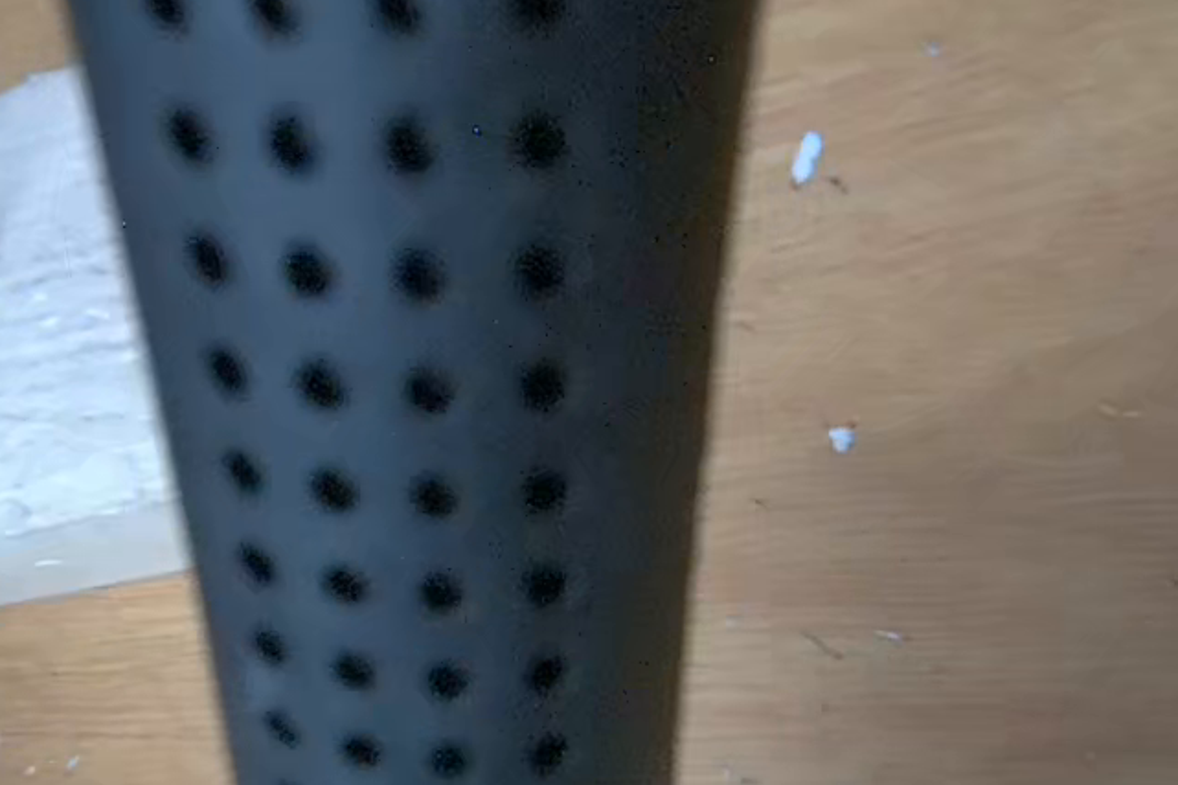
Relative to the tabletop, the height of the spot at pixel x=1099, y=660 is 0 millimeters.
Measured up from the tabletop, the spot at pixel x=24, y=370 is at 39 millimeters.
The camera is 197 millimeters above the tabletop.
